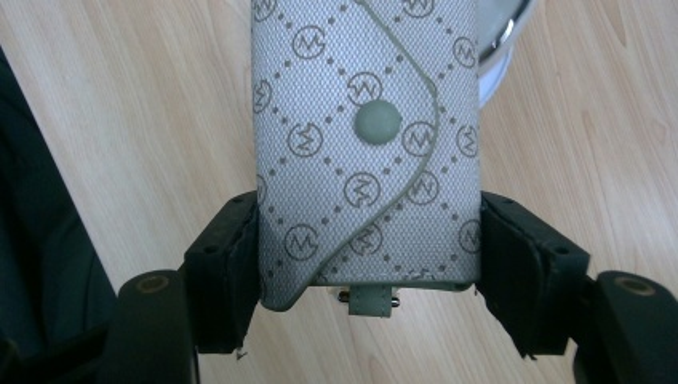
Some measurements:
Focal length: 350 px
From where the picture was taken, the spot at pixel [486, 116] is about 0.25 metres away.
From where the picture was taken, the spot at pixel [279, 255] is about 0.08 metres away.
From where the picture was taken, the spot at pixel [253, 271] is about 0.08 metres away.
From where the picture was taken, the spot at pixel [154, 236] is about 0.22 metres away.
